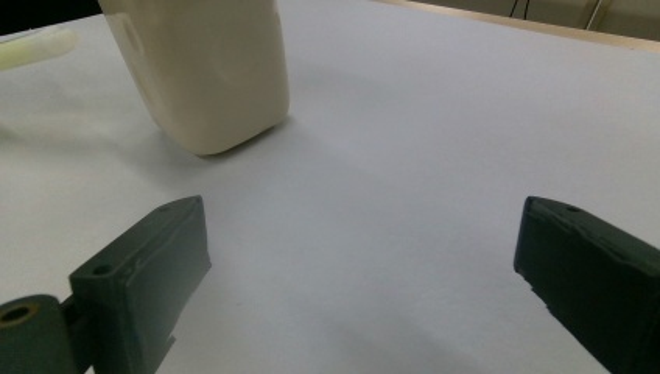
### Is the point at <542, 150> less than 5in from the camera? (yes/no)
No.

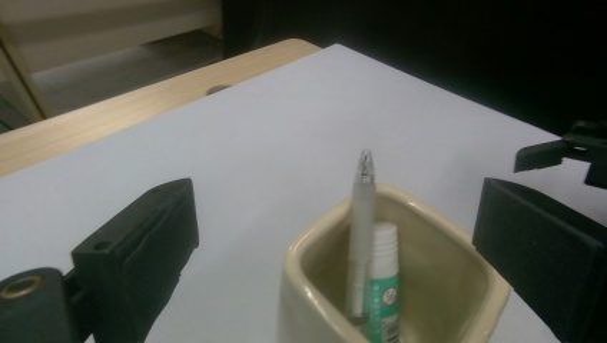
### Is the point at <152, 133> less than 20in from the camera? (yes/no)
Yes.

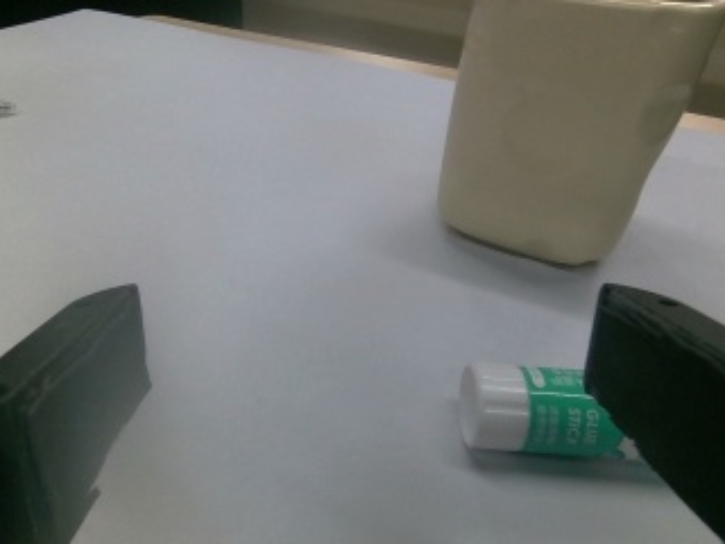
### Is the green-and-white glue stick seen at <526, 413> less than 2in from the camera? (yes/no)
No.

